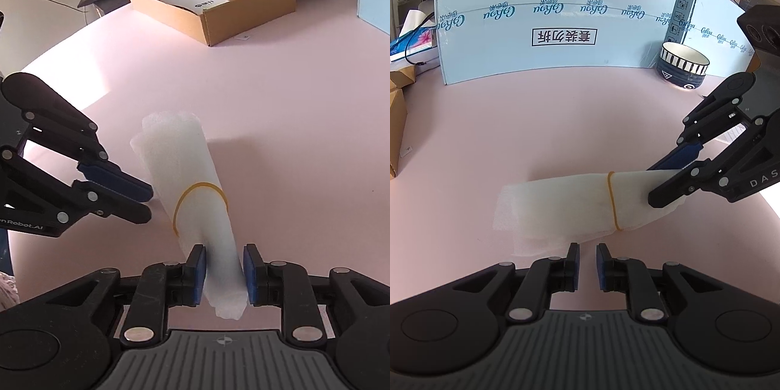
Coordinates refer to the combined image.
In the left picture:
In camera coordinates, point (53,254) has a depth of 231 mm.
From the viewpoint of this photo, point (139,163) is 255 mm away.
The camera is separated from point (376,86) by 237 mm.
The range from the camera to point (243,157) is 231 mm.
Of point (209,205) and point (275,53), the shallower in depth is point (209,205).
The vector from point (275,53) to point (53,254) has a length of 317 mm.
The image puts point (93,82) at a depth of 352 mm.
